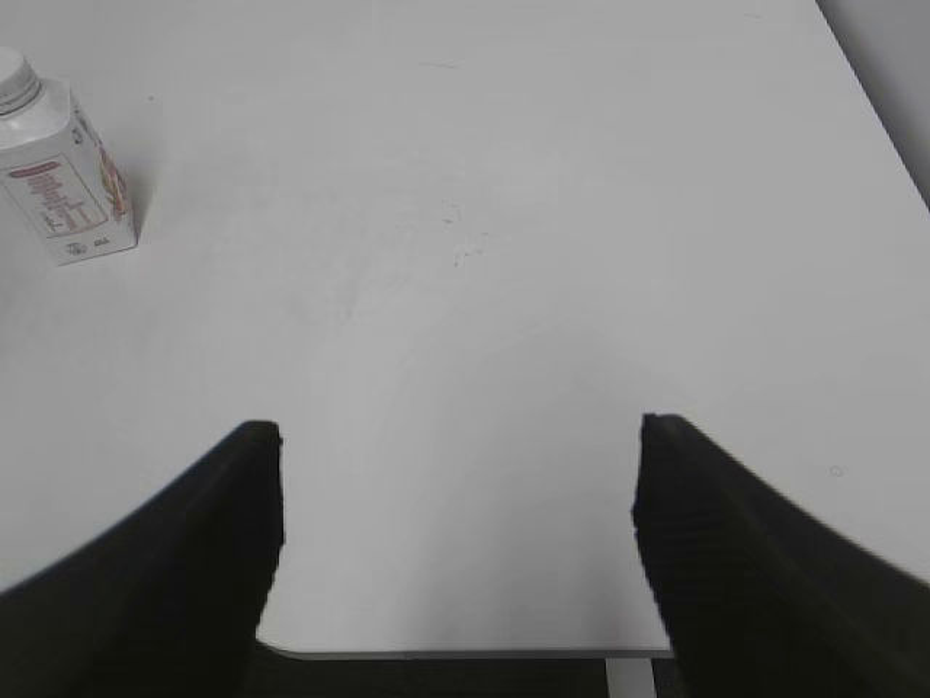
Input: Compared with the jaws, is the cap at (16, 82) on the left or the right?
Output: Left
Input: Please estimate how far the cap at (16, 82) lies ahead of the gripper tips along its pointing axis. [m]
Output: 0.292 m
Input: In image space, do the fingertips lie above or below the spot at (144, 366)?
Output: Below
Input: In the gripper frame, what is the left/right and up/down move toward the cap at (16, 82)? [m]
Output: Left by 0.222 m and up by 0.033 m
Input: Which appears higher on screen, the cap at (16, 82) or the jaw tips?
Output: The cap at (16, 82)
